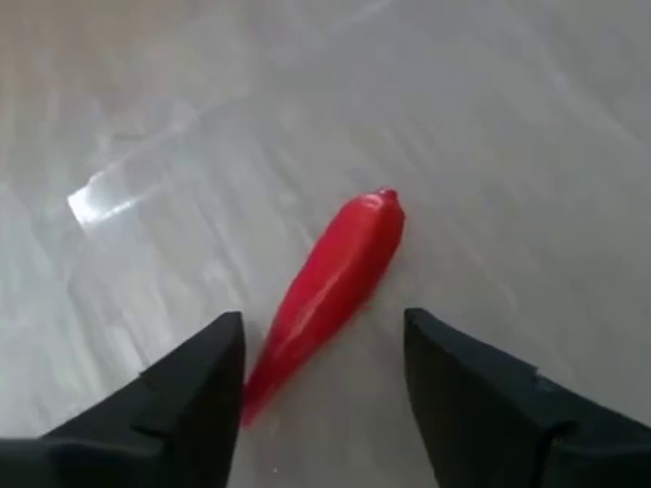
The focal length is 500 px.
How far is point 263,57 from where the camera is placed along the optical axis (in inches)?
4.75

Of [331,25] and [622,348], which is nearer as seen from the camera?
[622,348]

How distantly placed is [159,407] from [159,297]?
0.045 metres

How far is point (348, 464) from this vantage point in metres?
0.094

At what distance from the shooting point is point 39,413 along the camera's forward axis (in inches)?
3.94

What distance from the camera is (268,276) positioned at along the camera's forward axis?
0.342ft

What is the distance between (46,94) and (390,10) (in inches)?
3.47

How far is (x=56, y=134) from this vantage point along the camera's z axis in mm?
117

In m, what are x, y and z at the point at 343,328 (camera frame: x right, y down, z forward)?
(0.003, 0.017, 0.101)

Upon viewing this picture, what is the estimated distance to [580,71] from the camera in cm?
12.0

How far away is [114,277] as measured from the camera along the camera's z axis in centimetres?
10.8

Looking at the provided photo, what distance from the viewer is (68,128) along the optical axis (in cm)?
11.8

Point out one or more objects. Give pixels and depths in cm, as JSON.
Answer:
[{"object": "slim red chili", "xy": [330, 288], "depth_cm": 9.5}]

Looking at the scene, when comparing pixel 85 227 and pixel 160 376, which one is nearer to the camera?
pixel 160 376

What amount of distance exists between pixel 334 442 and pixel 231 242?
4.6 cm

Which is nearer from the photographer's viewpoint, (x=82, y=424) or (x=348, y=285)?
(x=82, y=424)

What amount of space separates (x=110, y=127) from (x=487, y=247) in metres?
0.091

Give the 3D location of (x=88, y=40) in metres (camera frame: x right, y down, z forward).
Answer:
(-0.061, -0.052, 0.124)
